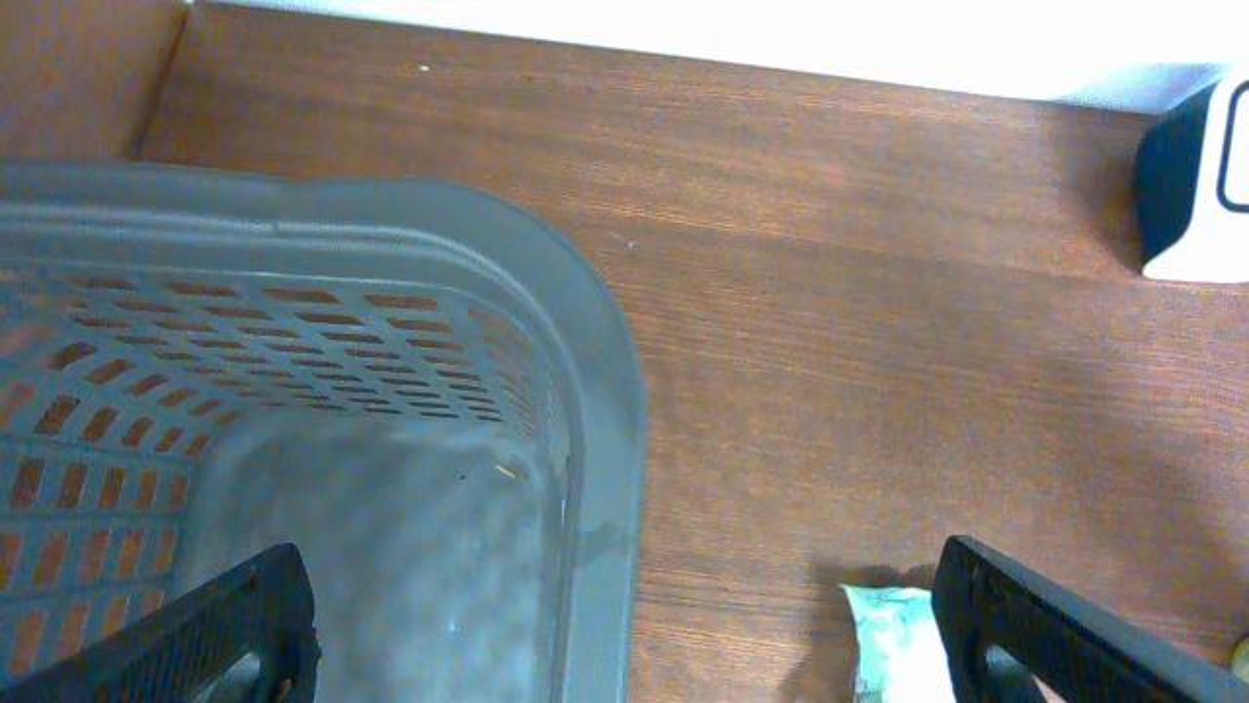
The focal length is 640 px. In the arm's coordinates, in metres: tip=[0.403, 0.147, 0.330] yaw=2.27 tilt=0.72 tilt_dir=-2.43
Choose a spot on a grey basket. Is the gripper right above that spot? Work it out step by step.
Grey basket: pixel (319, 362)
Where the gripper would land: (623, 558)
Offset right in the image: about -0.150 m
Offset up in the image: about 0.083 m
Image right, in the arm's axes = (cos(yaw), sin(yaw)) = (cos(2.27), sin(2.27)) = (-0.644, 0.765)
Image up, in the arm's axes = (-sin(yaw), cos(yaw)) = (-0.765, -0.644)
Move = offset right * image right + offset up * image up = -0.150 * (-0.644, 0.765) + 0.083 * (-0.765, -0.644) = (0.033, -0.168) m
New position = tip + move = (0.403, 0.147) + (0.033, -0.168) = (0.436, -0.021) m
Length of the move = sqrt(0.033^2 + (-0.168)^2) = 0.171 m
Lined up (within 0.02 m)? 0.171 >= 0.02, so no
